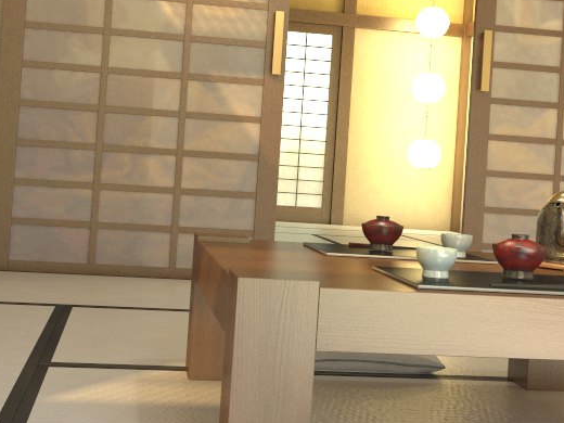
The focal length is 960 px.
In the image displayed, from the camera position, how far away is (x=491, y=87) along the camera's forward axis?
15.5ft

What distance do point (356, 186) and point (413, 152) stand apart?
87 cm

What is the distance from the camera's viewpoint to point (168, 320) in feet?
10.7

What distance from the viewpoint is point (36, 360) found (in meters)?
2.48

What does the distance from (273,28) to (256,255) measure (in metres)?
2.69

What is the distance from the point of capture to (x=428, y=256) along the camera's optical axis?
171cm

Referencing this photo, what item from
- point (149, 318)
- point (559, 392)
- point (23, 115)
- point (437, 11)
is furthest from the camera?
point (437, 11)

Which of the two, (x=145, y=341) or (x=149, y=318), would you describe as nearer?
(x=145, y=341)

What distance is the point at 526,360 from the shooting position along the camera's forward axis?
2514 mm

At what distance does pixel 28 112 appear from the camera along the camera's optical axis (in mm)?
4396

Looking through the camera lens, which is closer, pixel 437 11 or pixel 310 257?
pixel 310 257

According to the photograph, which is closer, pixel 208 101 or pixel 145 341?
pixel 145 341

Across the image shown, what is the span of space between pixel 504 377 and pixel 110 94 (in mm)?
2493

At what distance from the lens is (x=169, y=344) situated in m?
2.82

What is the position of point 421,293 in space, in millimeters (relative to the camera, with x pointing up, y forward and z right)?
(-130, 1543, 222)

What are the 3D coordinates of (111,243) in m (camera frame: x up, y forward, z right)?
(-0.15, 4.49, -0.79)

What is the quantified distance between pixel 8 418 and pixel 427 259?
884 mm

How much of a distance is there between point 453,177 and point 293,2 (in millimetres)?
2691

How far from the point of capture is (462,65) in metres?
10.9

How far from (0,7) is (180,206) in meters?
1.26

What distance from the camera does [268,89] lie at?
456 centimetres

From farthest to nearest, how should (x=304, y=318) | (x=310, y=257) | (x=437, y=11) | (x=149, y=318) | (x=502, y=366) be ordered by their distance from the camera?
(x=437, y=11)
(x=149, y=318)
(x=502, y=366)
(x=310, y=257)
(x=304, y=318)

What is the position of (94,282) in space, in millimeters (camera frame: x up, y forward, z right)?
(-304, 4154, -804)
